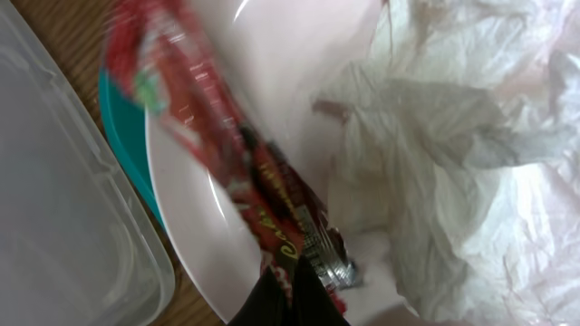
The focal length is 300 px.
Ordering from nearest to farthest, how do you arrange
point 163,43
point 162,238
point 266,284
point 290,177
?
point 266,284 → point 163,43 → point 290,177 → point 162,238

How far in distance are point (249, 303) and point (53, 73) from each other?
15.4cm

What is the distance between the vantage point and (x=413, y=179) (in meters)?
0.084

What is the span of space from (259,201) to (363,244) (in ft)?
0.162

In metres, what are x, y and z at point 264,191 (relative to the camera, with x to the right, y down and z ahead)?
(-0.008, 0.008, 0.084)

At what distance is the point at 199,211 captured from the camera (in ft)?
0.393

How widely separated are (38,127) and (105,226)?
6.3 centimetres

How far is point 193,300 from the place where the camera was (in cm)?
14.5

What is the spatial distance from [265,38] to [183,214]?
0.075m

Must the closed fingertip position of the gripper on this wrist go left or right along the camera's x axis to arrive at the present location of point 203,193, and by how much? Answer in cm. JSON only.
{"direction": "left", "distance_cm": 3.5}

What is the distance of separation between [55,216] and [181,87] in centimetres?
12.5

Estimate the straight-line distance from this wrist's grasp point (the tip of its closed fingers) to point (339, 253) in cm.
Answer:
2.4

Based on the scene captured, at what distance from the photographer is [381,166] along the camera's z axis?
0.091m

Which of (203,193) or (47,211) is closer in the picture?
(203,193)

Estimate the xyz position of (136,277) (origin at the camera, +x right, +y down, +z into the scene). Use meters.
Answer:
(-0.078, 0.058, 0.148)

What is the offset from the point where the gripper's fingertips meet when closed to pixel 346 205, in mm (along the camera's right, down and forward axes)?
(20, -20, 5)

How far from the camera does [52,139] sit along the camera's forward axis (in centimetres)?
15.0

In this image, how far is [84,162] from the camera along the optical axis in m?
0.147

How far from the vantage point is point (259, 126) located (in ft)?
0.385

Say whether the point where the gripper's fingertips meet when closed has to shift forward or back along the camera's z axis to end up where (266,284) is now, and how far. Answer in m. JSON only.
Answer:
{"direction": "back", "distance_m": 0.025}

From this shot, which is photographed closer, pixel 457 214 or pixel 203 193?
pixel 457 214

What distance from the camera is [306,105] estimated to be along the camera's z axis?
112mm

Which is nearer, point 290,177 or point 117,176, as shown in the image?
point 290,177

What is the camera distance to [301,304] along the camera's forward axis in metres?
0.063

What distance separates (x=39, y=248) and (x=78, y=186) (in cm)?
4.9

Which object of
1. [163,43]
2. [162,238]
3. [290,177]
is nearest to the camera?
[163,43]

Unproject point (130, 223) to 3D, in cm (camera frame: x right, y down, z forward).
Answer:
(-8.0, 2.9, 14.5)
